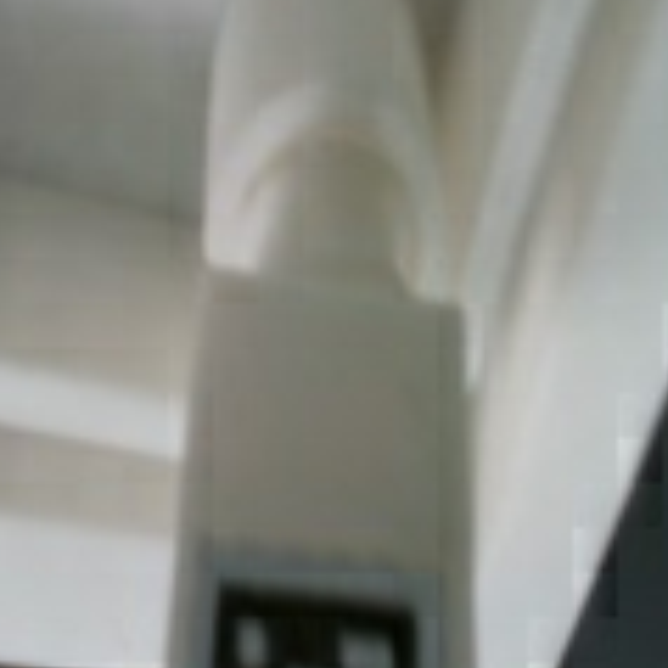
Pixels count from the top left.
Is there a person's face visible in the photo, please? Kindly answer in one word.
No
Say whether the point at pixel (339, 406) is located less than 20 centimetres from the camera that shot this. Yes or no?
Yes
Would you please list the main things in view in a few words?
Pale boxy object, rounded pale piece above it, dark rectangular opening, pale striped surfaces, dark corner area
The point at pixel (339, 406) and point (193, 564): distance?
~1.8 centimetres
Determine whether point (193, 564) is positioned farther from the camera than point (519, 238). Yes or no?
No
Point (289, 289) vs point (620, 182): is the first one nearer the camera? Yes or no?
Yes
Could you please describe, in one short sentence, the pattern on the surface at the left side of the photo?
It has broad, blurry bands of lighter and darker grey and white.
